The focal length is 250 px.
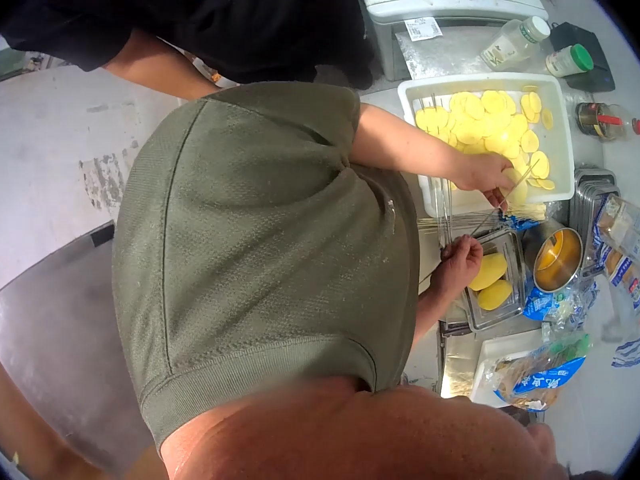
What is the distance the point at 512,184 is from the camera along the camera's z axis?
0.321m

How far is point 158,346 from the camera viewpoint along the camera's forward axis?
0.280 ft

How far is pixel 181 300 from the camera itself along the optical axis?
0.092 m

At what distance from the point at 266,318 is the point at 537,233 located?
707mm

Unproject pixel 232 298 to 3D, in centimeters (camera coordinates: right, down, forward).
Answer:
(-3.8, 2.5, 10.1)

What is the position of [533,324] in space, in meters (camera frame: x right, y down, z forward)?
(0.735, 0.275, 0.563)

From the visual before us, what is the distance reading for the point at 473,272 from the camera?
1.244 ft

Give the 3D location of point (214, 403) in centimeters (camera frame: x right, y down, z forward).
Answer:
(-4.8, 7.6, 8.9)

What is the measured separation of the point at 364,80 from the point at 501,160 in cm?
107.4

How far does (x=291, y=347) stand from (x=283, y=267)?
1.54 inches

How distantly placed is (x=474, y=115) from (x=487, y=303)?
497 millimetres

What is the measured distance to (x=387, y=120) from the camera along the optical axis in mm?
297

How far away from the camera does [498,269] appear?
503 mm

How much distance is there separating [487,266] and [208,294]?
633 mm

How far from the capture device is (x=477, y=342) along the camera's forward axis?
2.125 feet

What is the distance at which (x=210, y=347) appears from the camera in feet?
0.316

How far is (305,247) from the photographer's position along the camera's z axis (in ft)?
0.404

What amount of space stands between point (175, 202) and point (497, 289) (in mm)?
747
